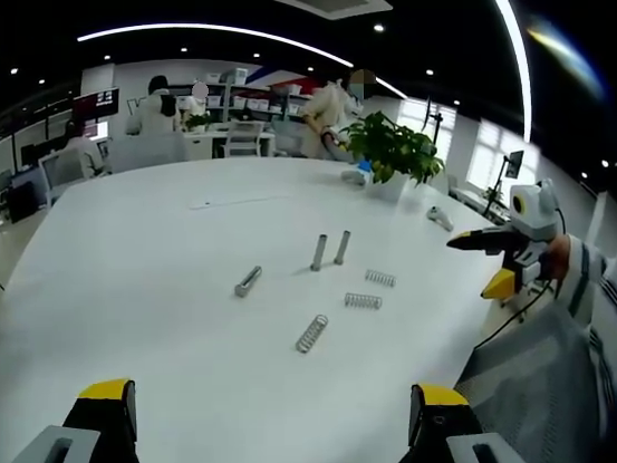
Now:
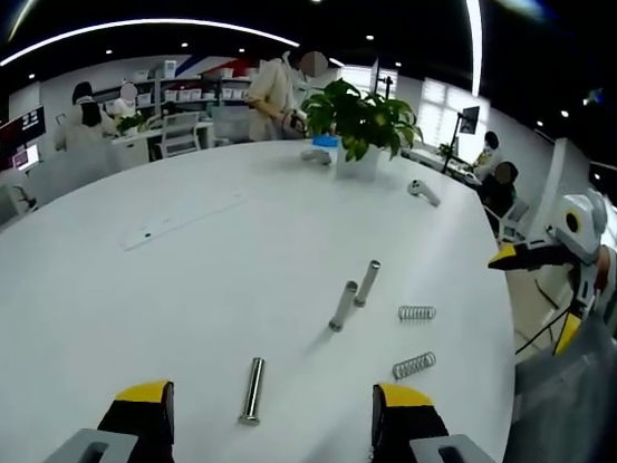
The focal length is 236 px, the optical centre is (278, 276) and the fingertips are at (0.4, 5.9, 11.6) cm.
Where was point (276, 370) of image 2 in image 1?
[266, 276]
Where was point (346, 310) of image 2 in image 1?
[322, 258]
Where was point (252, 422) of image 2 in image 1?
[244, 292]
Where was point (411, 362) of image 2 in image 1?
[362, 296]
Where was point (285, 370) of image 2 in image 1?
[271, 278]
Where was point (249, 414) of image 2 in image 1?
[244, 286]
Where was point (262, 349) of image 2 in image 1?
[262, 264]
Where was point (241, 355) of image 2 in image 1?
[248, 265]
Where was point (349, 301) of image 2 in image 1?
[322, 248]
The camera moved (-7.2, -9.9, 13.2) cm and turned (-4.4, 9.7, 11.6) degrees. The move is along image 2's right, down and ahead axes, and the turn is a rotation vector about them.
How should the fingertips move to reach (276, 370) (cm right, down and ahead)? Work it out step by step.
Same point in image 1: (266, 276)
Lens distortion: small
With the camera's turn undone = (266, 276) rotated by (4.4, -9.7, -11.6) degrees = (224, 264)
Parallax in y = 264 − 370 = -106 px
Pixels from centre = 264 − 276 = -12 px
Depth = (focal length × move down − pixels from centre × move ahead) / parallax = (236 × (-9.9) − (-12) × 13.2) / (-106) = (-2336.4 − (-158.4)) / (-106) = -2178 / (-106) = 20.5 cm
Right of the camera ≈ -0.2 cm
Down from the camera ≈ 8.6 cm
Offset = (right, down, depth) − fingertips = (-0.2, 8.6, 20.5) − (0.4, 5.9, 11.6) = (-0.6, 2.7, 8.9) cm
Between the fingers? no
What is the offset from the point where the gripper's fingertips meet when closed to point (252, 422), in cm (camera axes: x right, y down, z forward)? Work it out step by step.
Same point in image 1: (244, 292)
Lens distortion: too large to triangulate
Depth ≈ 15.5 cm
Right of the camera ≈ -1.9 cm
Down from the camera ≈ 11.1 cm
Offset = (right, down, depth) − fingertips = (-1.9, 11.1, 15.5) − (0.4, 5.9, 11.6) = (-2.3, 5.2, 3.9) cm
Between the fingers? no
